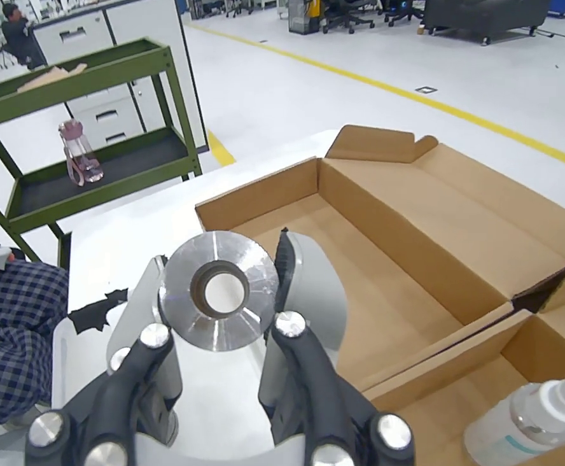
Q: Compute the depth of the small white bottle at pixel (530, 420) in camera coordinates. In m, please.
A: 0.19 m.
Q: Guess how far the green cart at pixel (46, 150) is from the lens. In m, please.
A: 2.39 m.
Q: The spot at (197, 7): more than 10 m from the lens or not? True or false?
A: False.
Q: Distance from camera: which is greater, the spot at (42, 288) or the spot at (531, 11)?
A: The spot at (531, 11).
